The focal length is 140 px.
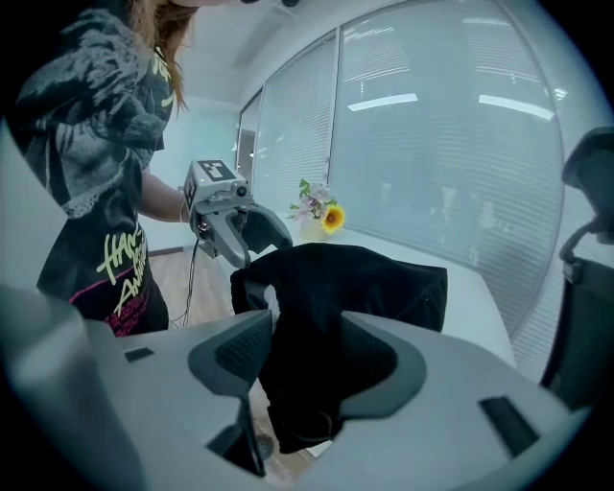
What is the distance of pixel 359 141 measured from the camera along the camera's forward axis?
2.034 feet

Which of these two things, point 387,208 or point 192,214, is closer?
point 192,214

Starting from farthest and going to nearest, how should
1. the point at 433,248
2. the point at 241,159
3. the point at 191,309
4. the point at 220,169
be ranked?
the point at 241,159
the point at 191,309
the point at 433,248
the point at 220,169

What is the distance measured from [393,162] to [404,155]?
0.178ft

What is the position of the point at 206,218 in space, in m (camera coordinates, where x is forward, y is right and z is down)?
(0.172, -0.136, -0.031)

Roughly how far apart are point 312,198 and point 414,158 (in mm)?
469

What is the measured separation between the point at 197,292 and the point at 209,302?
0.732ft

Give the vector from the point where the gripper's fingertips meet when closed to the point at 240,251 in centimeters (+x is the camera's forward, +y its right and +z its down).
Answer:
(5.2, -7.0, -4.0)

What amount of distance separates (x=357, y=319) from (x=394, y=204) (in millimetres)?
635

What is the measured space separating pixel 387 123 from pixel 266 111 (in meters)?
1.397

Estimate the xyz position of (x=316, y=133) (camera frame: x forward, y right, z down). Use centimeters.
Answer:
(80.3, 5.9, -68.9)

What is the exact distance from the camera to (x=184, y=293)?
1137mm

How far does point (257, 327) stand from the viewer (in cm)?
7.7

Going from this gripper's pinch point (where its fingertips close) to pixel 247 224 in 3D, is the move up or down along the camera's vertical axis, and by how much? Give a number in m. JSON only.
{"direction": "up", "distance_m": 0.080}

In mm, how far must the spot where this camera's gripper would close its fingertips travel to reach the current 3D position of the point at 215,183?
197

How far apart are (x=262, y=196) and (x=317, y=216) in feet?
3.723

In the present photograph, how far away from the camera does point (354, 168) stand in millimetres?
673

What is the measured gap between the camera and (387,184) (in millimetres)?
571

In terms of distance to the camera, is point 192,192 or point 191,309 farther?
point 191,309

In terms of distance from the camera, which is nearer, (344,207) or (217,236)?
(217,236)

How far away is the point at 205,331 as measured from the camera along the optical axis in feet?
0.175

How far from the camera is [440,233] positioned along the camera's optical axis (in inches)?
17.20

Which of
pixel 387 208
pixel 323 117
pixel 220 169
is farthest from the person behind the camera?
pixel 323 117

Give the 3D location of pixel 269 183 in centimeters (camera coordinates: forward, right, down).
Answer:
(129.9, -36.0, -54.6)

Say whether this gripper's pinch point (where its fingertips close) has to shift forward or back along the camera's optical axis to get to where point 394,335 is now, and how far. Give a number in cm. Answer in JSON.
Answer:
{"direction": "back", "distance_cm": 5.5}

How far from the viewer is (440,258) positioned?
1.456 feet

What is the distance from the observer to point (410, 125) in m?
0.432
